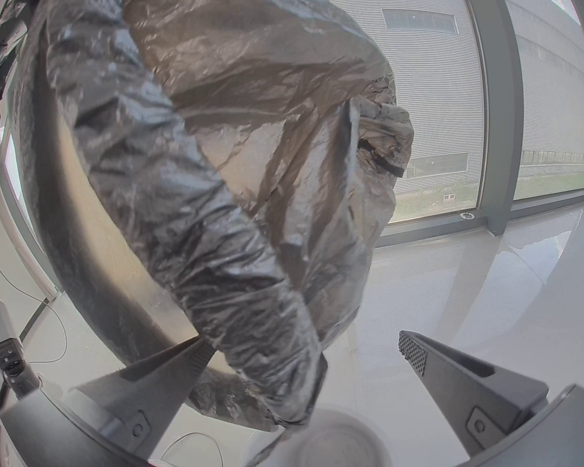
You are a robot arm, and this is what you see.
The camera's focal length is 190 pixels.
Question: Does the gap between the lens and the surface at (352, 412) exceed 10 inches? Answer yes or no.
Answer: yes

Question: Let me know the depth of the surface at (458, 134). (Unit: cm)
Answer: It's roughly 58 centimetres from the lens.

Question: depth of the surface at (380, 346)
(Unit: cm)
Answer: The camera is 47 centimetres from the surface at (380, 346).

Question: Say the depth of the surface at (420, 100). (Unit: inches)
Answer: It's about 22 inches away.

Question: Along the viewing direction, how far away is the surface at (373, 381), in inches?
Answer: 16 inches from the camera.

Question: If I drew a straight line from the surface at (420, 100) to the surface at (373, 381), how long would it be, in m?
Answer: It's about 0.95 metres.

